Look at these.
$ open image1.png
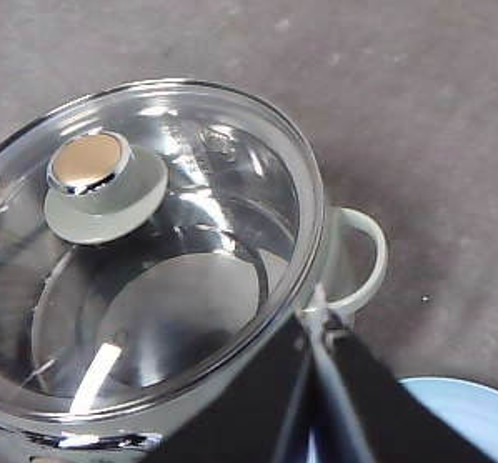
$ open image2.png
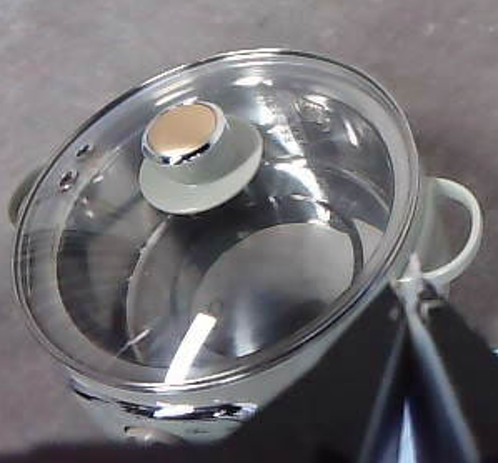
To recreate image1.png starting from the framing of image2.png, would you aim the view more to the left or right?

right

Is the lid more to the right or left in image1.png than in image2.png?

left

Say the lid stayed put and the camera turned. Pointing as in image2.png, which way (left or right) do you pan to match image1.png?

right

